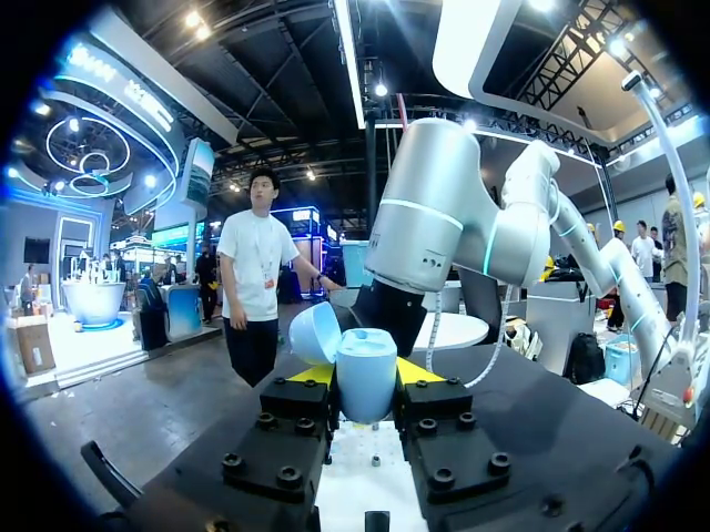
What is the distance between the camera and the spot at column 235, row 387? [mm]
It's 1492 mm away.
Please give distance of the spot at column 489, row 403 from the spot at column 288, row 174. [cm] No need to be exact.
About 639 cm.
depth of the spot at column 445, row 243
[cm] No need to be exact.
I'd say 22 cm.
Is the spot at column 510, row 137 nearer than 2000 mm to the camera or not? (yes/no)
No.
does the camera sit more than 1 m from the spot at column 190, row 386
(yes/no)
Yes.
